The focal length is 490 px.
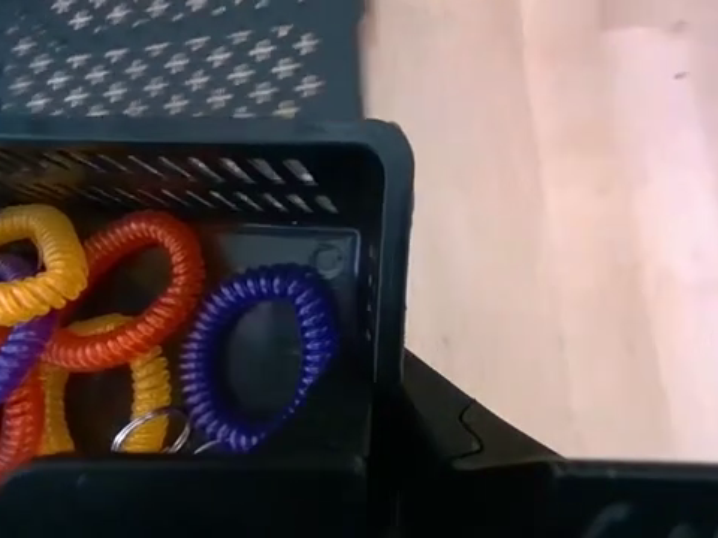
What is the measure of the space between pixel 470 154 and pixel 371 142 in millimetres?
246

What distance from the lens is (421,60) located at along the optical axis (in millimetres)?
333

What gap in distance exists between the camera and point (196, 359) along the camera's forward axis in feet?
0.496

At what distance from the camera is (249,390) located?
15.6 cm

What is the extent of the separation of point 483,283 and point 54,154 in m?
0.248

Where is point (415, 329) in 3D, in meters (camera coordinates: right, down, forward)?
(0.034, 0.038, 0.302)

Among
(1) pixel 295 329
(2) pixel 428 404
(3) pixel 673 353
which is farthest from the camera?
(3) pixel 673 353

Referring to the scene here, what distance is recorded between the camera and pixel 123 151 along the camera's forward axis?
9.9 cm

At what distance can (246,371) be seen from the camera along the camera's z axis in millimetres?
157

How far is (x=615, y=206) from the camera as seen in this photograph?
30.2 cm

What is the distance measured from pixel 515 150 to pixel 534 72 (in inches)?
2.15

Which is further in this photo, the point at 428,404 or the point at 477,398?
the point at 477,398

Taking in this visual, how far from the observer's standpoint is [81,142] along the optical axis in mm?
96

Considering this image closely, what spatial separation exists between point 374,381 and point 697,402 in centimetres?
27.4

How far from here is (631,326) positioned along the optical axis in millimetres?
289

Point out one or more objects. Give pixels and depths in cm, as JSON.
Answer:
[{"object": "small black basket", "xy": [334, 150], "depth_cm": 9.2}]

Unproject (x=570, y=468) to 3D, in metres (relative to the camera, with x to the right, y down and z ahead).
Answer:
(0.016, 0.015, 0.037)

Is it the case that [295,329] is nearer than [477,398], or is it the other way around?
[295,329]
